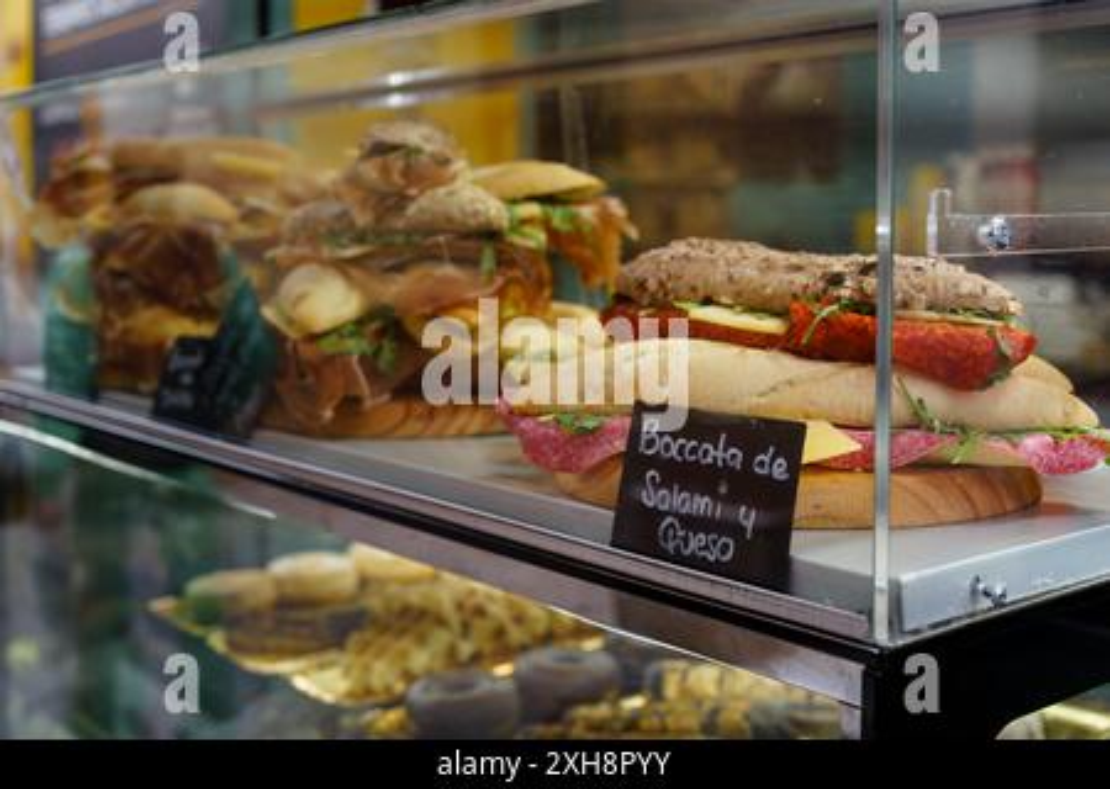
By my estimate, the white bread seen at (793, 388) is thirty inches from the camera.
The difference in camera distance, the point at (383, 292) minus the seeded bread roll seen at (800, 279), is ten inches.
In camera coordinates, the point at (667, 77) has a depth of forty inches.
Taking depth into account, the white bread seen at (793, 388) and the seeded bread roll seen at (800, 279) are two inches apart.
Measured from the camera, the point at (617, 176) is forty-two inches away.
